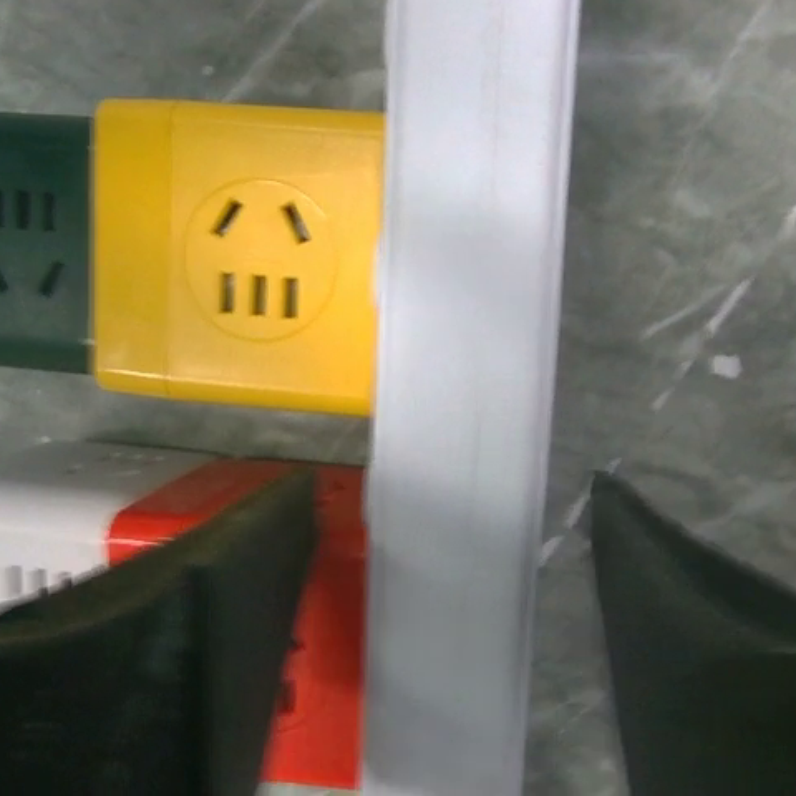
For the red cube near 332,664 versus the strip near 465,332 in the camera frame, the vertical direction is down.
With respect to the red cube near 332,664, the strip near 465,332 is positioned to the right in the frame.
